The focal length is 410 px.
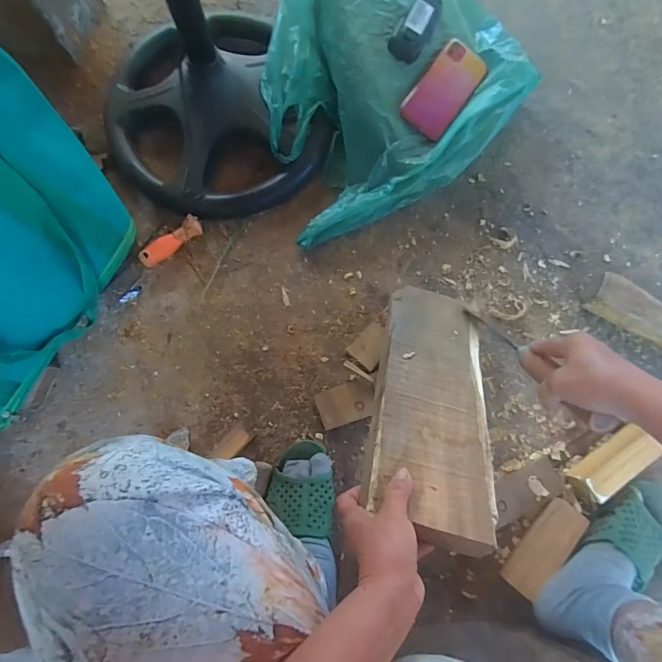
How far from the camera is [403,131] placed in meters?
0.634

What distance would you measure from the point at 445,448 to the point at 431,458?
22 mm

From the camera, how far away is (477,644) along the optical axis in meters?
0.515

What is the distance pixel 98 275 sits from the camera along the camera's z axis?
0.608 meters

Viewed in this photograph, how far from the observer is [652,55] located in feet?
2.579

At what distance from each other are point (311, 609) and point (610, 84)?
98.3cm

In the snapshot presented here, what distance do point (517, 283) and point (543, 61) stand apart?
1.506 ft

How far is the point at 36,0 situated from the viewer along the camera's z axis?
0.642 m

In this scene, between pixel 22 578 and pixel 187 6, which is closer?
pixel 22 578

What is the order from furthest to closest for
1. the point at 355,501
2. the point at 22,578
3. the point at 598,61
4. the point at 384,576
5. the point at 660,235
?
the point at 598,61 → the point at 660,235 → the point at 355,501 → the point at 384,576 → the point at 22,578

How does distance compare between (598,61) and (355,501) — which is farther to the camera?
(598,61)

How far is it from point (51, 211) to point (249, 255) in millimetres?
272

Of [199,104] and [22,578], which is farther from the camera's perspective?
[199,104]

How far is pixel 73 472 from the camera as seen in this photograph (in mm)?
244

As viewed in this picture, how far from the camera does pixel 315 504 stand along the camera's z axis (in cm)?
54.7

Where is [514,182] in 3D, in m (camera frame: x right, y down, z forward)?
(0.322, -0.262, 0.718)

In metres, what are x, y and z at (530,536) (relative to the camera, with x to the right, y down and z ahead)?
(0.280, 0.289, 0.575)

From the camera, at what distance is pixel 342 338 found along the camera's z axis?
64.0 centimetres

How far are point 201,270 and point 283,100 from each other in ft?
0.972

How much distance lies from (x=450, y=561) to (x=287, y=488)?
25.8 cm

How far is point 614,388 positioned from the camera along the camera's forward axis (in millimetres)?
335

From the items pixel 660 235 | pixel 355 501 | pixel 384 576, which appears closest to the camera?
pixel 384 576

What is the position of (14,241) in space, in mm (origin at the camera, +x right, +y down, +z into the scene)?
(-410, -116, 529)
